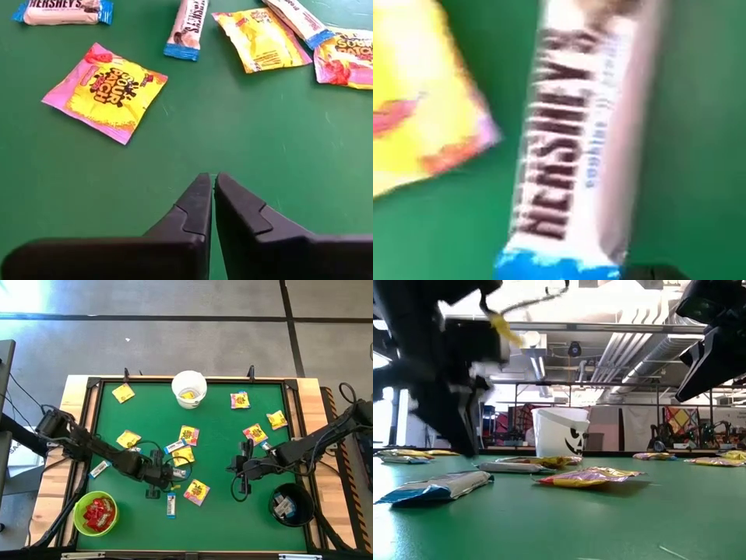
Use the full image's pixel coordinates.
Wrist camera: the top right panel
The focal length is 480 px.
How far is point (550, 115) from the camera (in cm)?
12.3
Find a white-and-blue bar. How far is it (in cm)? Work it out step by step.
Pixel: (575, 143)
Edge pixels: (528, 105), (645, 127)
Apparent size = √((645 - 528)² + (127 - 105)²) = 119 px
Real size ≈ 3.1 cm
Distance = focal length × real size / apparent size = 480 × 3.1 / 119 = 12.5 cm
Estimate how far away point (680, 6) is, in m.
0.13
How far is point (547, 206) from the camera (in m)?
0.12
